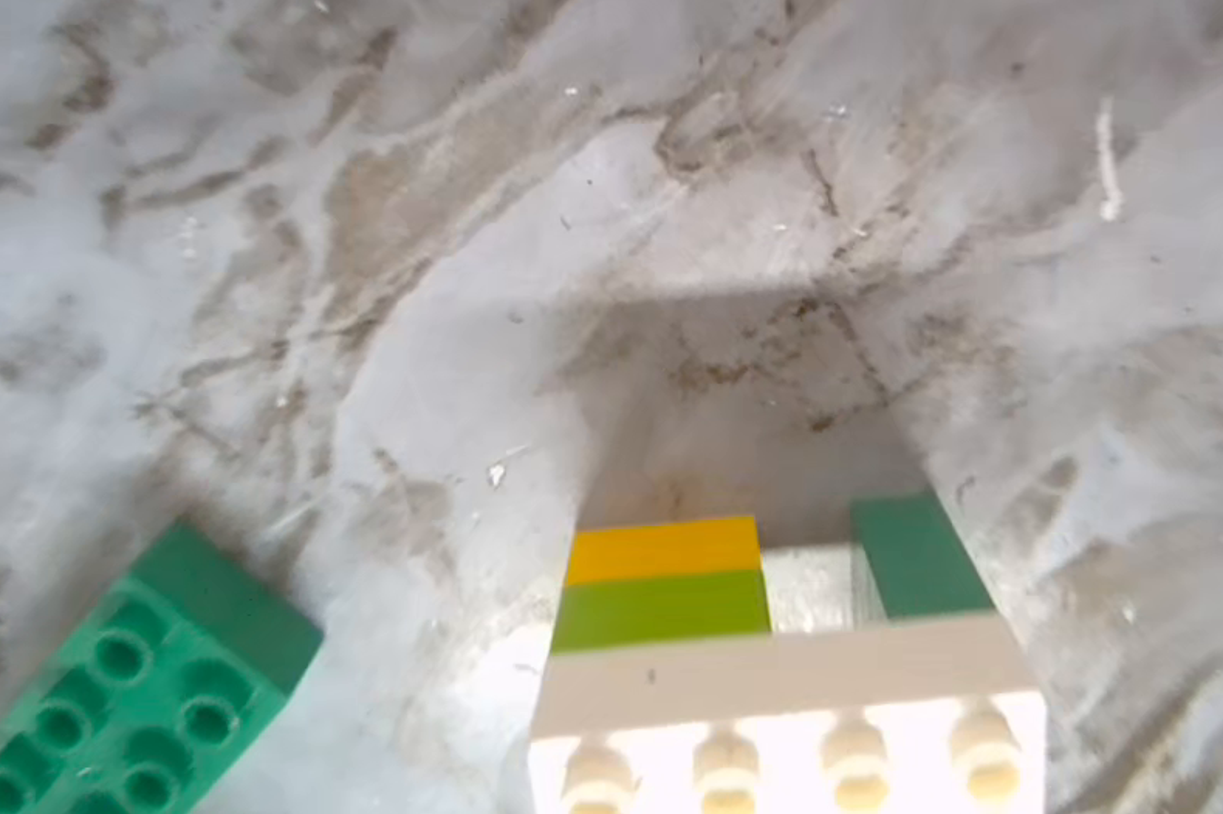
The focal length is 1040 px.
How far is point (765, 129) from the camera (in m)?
0.161
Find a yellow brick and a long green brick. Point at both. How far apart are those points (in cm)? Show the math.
Yellow brick: pixel (686, 548), depth ≈ 16.6 cm
Long green brick: pixel (171, 678), depth ≈ 16.4 cm
Gap in the image plane ≈ 8.3 cm
Depth gap = 16.6 - 16.4 = 0.2 cm
Straight-line distance = sqrt(gap in the image plane^2 + depth gap^2) = sqrt(8.3^2 + 0.2^2) = 8.3 cm
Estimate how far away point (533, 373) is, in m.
0.171
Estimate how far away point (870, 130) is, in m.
0.162
